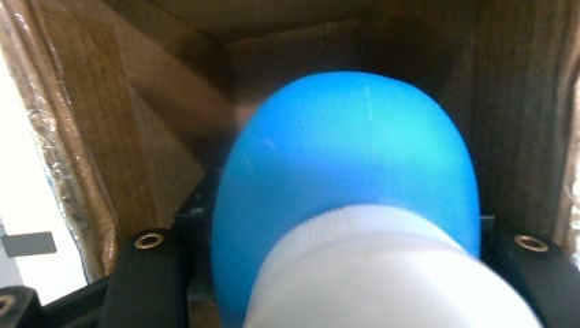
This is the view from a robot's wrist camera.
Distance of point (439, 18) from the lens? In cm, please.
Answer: 9.4
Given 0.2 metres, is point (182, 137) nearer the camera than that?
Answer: yep
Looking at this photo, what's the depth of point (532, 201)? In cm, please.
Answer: 6.4
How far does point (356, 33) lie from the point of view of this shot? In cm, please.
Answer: 19.0
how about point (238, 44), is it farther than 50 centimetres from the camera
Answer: nope
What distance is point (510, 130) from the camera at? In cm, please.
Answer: 6.8
